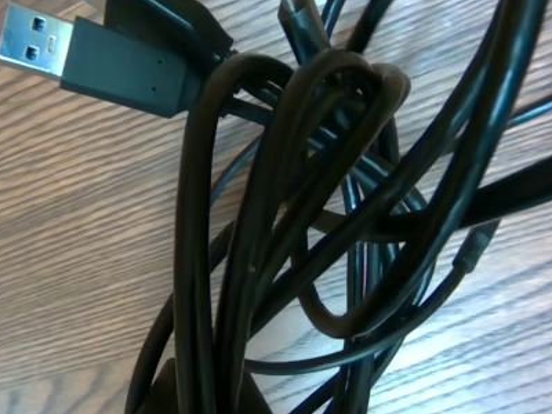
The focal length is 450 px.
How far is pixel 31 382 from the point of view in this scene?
234mm

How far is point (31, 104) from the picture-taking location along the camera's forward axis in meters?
0.197

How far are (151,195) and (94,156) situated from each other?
32 mm

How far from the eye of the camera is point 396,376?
0.220 meters

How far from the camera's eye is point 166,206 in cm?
20.5

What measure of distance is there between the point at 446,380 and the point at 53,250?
201 mm

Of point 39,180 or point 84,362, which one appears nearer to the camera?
point 39,180

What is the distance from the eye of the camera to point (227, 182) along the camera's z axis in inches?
7.81

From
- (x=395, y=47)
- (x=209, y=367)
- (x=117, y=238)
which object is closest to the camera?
(x=209, y=367)

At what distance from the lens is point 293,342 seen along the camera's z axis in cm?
21.8

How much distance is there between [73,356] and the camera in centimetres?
22.8

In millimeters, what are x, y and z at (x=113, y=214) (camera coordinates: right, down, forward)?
(-78, 4, 208)

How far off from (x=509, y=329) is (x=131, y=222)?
0.178 metres

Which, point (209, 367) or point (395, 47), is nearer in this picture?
point (209, 367)

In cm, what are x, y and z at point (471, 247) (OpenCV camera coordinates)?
(7.6, 1.6, 18.8)

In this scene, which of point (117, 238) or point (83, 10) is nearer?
point (83, 10)

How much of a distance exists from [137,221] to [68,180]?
3.9 centimetres

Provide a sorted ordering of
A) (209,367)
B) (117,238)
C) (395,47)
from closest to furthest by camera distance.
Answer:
(209,367)
(395,47)
(117,238)

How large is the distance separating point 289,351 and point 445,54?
14.6cm

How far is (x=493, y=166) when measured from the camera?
195 mm

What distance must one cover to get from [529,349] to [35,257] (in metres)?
0.238

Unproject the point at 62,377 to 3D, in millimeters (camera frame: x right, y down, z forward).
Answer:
(-118, 95, 232)

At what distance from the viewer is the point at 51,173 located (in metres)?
0.204
